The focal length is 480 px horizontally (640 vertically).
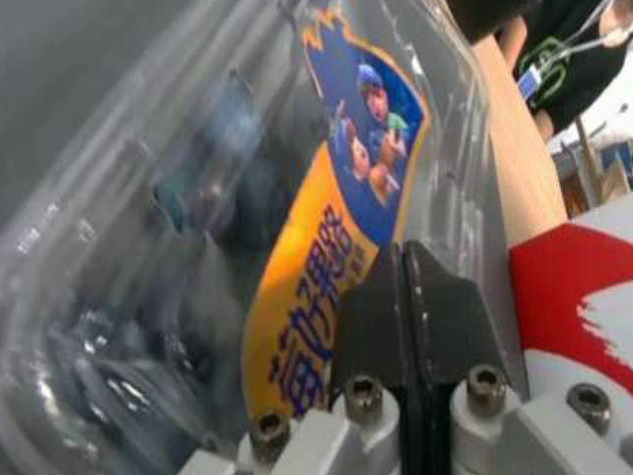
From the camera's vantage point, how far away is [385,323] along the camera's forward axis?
116 mm

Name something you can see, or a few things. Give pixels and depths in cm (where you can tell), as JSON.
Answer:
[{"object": "blue-and-orange label", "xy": [343, 202]}, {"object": "grey mat", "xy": [6, 24], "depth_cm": 10.7}]

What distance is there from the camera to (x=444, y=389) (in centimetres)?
10.0

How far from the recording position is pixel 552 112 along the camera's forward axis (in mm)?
1847

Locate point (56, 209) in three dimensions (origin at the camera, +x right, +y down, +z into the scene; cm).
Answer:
(-5.4, -0.4, 10.6)

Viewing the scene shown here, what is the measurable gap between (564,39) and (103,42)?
6.184ft

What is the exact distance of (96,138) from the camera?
0.117 m

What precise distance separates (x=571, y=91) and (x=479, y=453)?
2.001m

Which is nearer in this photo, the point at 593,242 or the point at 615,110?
the point at 593,242

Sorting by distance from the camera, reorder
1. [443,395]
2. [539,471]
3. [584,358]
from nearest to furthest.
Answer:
[539,471], [443,395], [584,358]

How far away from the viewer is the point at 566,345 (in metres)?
0.304

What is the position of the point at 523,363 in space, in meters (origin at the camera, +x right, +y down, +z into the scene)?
(0.144, 0.066, 0.324)

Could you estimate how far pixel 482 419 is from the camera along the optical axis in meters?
0.093

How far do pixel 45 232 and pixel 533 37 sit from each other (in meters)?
1.859

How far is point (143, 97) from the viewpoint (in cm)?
13.2

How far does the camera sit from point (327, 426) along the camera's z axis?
87 mm

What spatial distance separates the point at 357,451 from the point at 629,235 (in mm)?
295

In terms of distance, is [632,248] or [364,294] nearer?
[364,294]
